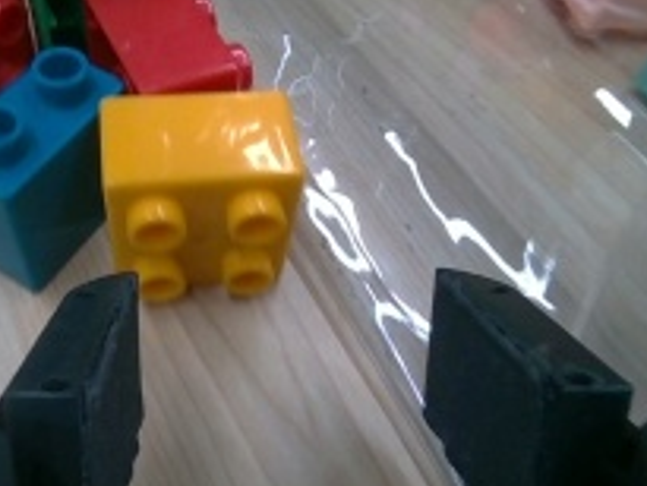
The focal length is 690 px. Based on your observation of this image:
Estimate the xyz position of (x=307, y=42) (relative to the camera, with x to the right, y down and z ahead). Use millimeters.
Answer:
(-5, -50, 175)

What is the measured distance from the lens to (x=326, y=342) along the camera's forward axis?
0.13 meters

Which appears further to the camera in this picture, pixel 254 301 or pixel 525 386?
pixel 254 301

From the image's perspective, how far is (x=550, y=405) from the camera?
0.234ft

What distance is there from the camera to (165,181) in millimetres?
104

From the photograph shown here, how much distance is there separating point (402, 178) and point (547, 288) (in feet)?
0.13

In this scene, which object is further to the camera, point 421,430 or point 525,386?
point 421,430

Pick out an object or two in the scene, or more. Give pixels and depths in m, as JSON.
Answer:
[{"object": "yellow brick", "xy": [200, 187], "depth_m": 0.106}, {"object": "blue brick", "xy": [11, 181], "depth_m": 0.102}]

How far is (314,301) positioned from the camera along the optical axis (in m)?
0.13

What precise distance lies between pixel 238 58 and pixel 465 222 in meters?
0.06

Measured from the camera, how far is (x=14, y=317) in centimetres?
11.9

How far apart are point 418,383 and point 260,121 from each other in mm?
55

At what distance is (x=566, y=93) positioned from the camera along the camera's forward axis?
0.18 m

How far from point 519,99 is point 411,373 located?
8.2 centimetres

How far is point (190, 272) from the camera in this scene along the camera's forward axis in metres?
0.12

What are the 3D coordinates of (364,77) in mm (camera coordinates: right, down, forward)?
(9, -40, 171)

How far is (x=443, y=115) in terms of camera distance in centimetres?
16.8
